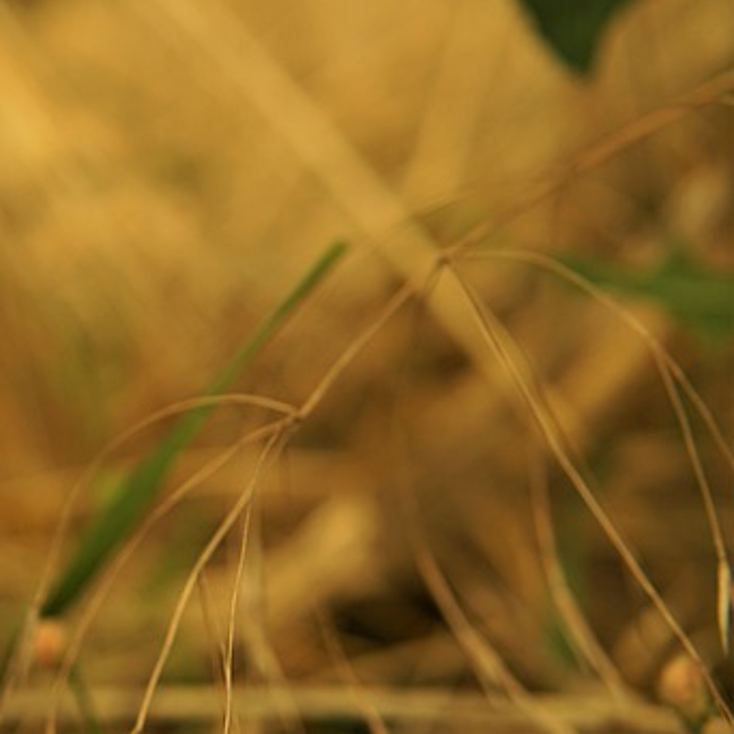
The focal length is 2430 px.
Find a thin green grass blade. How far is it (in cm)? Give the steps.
Location: (166, 458)
Edges: (41, 612), (338, 243)
Apparent size = √((338 - 41)² + (612 - 243)²) = 474 px
Physical size ≈ 10.6 cm
Distance = focal length · physical size / apparent size = 2430 · 10.6 / 474 = 54.3 cm
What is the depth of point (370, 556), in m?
0.806
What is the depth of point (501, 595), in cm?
79.8
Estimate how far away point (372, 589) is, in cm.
80.8
